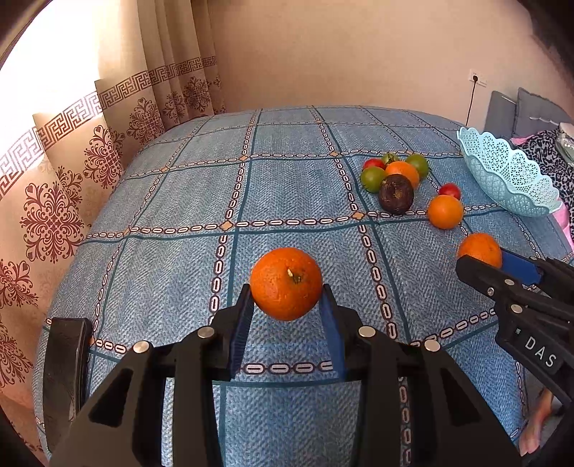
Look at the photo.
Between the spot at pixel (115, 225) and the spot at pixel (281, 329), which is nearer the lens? spot at pixel (281, 329)
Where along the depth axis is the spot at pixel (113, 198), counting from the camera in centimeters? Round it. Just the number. 25
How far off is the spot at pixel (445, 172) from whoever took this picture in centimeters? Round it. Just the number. 26
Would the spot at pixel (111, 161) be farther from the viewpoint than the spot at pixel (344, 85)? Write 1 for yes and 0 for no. 0
